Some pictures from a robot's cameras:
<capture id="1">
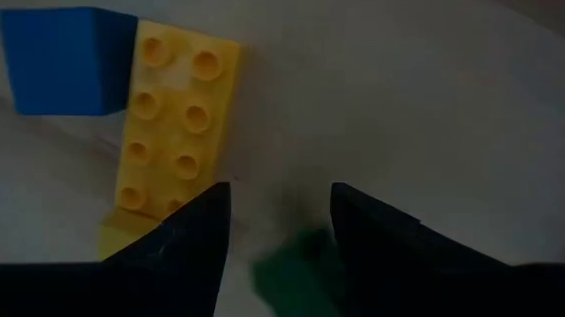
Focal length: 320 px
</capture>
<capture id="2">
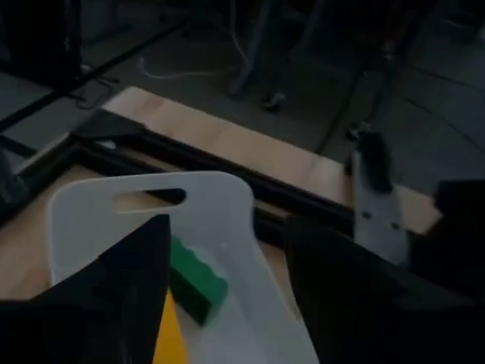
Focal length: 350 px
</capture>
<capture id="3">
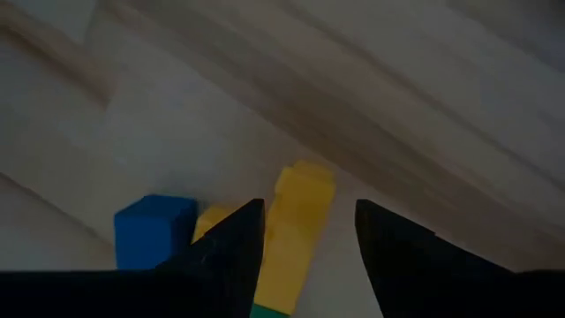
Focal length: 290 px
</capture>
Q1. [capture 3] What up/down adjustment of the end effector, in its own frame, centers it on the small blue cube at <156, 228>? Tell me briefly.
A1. Around 20mm down, I think.

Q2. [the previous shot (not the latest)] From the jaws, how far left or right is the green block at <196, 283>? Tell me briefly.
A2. 13mm to the left or so.

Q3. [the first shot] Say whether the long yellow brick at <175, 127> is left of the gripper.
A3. yes

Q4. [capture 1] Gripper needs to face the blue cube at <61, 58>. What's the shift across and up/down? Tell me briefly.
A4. You'd go 66mm to the left and 45mm up.

